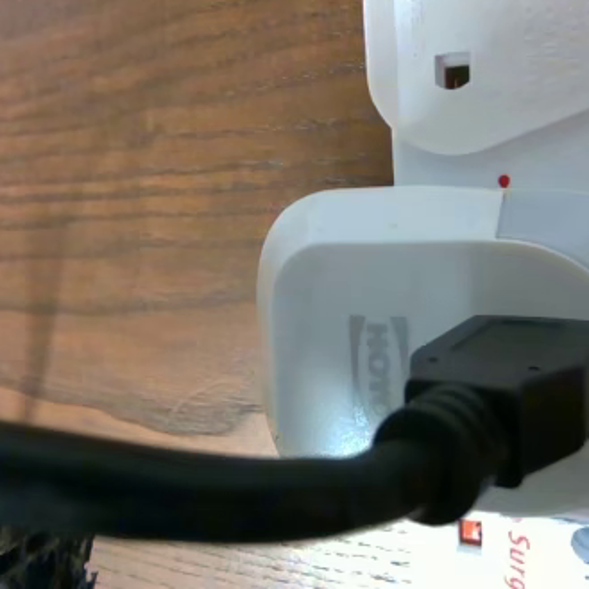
end effector to the white adapter @ (580, 61) axial:
0.025 m
end effector aim correction toward the white adapter @ (580, 61):
right 0.034 m and up 0.062 m
